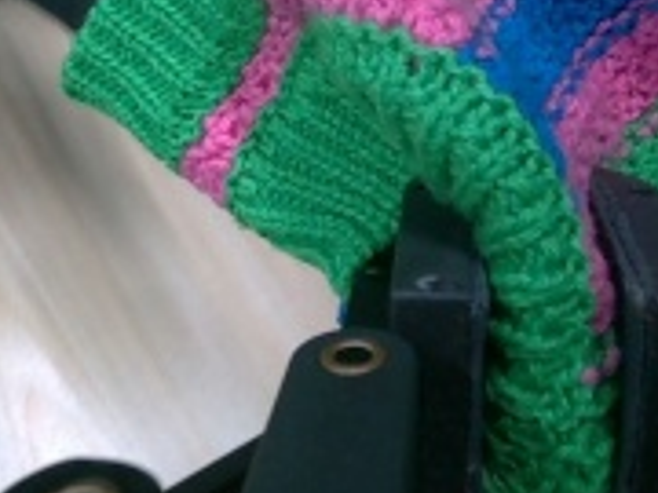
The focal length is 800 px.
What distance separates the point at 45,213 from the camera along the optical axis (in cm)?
29.1

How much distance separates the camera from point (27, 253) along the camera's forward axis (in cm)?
28.6

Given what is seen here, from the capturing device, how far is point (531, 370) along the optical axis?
0.254ft

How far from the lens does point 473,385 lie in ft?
0.247

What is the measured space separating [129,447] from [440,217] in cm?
19.0

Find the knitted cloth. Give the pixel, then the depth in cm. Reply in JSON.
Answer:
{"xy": [535, 63], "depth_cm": 8.6}

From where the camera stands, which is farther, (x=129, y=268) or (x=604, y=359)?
(x=129, y=268)

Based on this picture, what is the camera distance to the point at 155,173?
0.947 feet

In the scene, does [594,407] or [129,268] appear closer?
[594,407]

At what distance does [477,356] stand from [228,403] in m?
0.183

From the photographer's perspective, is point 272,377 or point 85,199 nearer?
point 272,377

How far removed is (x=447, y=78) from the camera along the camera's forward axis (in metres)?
0.078

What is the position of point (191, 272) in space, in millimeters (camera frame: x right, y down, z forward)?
(-43, 8, 270)

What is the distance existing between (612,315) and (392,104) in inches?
1.21

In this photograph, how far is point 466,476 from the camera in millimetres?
77

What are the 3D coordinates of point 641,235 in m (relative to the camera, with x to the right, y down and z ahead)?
(0.032, -0.001, 0.079)

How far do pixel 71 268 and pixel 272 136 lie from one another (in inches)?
7.87

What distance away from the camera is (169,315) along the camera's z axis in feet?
0.870
